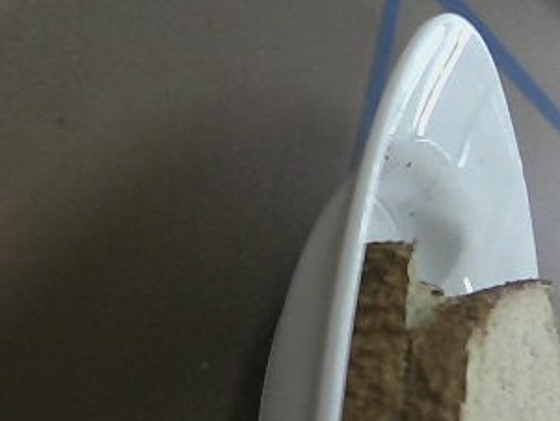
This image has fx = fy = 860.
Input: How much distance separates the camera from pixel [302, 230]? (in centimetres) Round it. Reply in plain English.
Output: Looking through the camera, pixel [302, 230] is about 25 cm away.
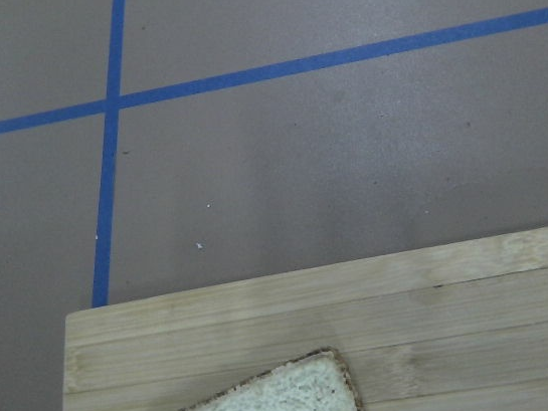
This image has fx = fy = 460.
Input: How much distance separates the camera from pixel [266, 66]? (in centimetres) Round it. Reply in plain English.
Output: Looking through the camera, pixel [266, 66] is about 30 cm away.
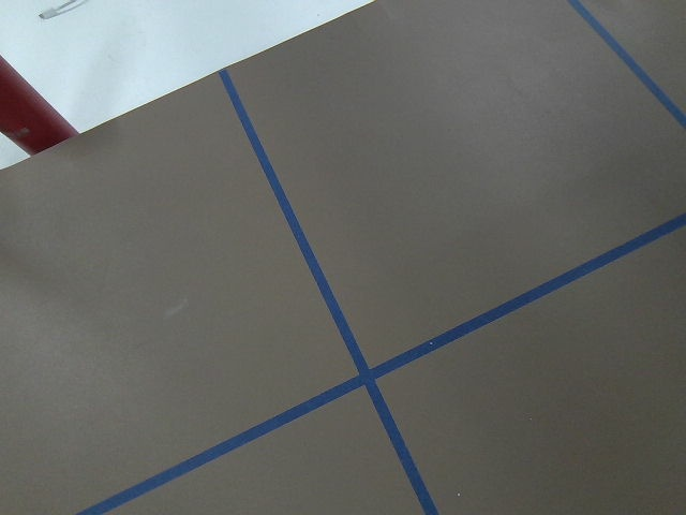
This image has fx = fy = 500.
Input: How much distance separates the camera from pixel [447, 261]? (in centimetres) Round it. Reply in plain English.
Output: Looking through the camera, pixel [447, 261] is about 48 cm away.
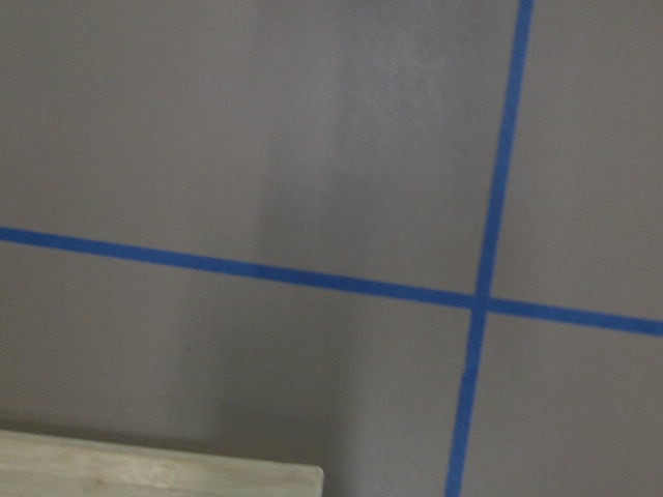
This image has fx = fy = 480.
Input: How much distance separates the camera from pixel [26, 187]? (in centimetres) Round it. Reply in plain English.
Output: Looking through the camera, pixel [26, 187] is about 34 cm away.
